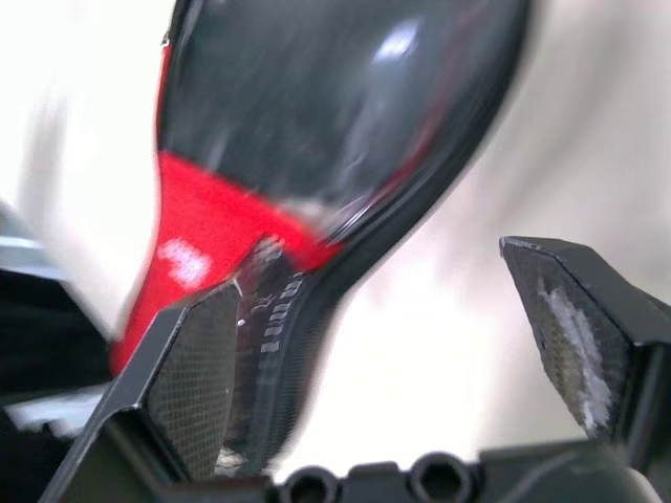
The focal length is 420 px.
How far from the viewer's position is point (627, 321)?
6.1cm

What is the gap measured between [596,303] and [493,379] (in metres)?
0.065

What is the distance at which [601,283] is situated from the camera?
6.8cm

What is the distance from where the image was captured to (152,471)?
0.207 ft

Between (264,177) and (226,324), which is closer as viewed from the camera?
(226,324)

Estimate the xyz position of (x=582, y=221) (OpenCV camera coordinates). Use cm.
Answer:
(7.0, -0.8, 11.4)

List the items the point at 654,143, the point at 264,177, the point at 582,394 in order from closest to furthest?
the point at 582,394, the point at 654,143, the point at 264,177

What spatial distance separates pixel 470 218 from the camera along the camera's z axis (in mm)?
126

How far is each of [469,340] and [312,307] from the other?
4.9cm

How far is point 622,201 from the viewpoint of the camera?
110 mm

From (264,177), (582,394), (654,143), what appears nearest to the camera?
(582,394)

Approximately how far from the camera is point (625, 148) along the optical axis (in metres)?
0.111

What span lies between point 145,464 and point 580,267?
0.079m

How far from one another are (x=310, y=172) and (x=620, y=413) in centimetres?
10.1

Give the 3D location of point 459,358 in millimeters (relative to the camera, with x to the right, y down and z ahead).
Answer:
(40, 33, 128)

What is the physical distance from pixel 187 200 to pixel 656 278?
0.151m

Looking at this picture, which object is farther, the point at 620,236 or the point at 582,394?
the point at 620,236

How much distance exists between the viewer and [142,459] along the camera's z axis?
62 mm

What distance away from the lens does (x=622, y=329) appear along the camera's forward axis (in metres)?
0.060

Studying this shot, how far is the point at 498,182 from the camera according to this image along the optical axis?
12.3 centimetres

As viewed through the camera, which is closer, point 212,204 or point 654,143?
point 654,143

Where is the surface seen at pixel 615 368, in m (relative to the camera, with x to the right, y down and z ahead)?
(0.044, 0.018, 0.062)

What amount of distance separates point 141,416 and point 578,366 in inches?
2.87
